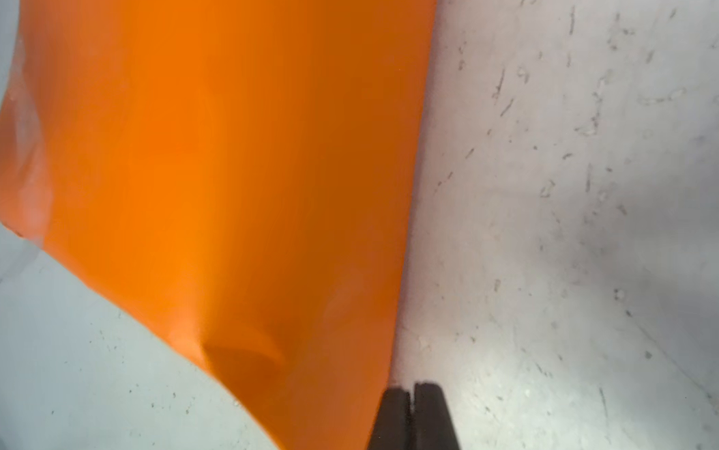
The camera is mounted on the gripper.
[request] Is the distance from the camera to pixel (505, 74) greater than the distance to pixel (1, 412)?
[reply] No.
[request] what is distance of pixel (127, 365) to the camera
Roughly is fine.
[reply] Estimated at 30cm.
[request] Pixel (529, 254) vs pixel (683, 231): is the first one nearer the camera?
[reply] No.
